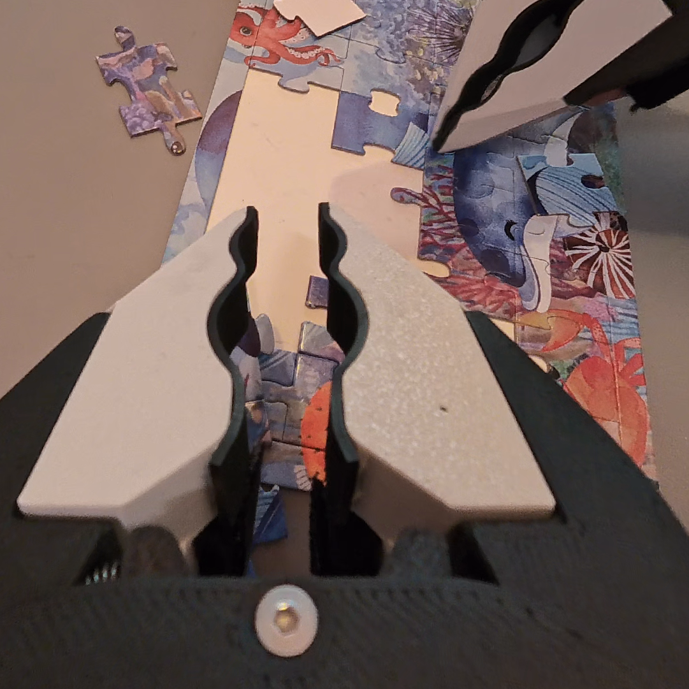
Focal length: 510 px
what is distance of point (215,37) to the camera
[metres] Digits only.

0.231

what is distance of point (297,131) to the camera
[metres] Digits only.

0.230

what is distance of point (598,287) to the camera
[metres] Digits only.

0.255

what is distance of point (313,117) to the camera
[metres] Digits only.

0.235

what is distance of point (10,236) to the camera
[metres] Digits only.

0.183

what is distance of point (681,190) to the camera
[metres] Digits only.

0.287

